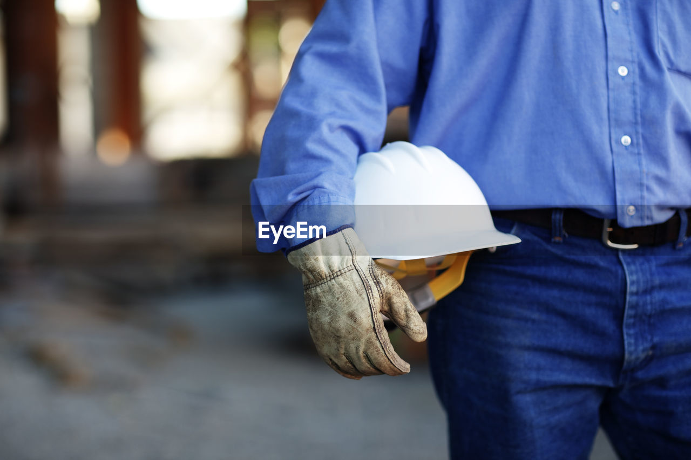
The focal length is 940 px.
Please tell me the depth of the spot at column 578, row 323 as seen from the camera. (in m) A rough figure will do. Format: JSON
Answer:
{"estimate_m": 1.3}
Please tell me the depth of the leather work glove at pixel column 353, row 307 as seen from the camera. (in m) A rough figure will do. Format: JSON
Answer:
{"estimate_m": 1.2}
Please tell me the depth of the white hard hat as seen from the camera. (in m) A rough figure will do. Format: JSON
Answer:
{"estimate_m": 1.3}
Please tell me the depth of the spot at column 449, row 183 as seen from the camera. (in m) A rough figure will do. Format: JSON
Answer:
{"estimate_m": 1.3}
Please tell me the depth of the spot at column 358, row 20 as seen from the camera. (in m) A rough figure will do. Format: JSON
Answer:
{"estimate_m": 1.3}
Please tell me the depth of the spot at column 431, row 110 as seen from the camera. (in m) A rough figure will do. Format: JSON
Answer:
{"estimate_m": 1.4}
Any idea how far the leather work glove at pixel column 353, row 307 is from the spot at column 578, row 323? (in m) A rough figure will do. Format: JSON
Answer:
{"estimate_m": 0.4}
